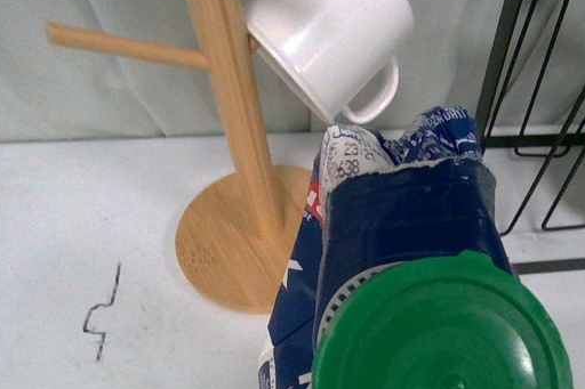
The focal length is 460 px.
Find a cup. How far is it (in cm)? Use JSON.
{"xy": [330, 37], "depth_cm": 20.5}
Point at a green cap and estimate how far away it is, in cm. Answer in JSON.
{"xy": [442, 385], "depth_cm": 5.9}
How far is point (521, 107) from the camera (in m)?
0.36
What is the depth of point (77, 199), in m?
0.35
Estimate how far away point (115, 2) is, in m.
0.27
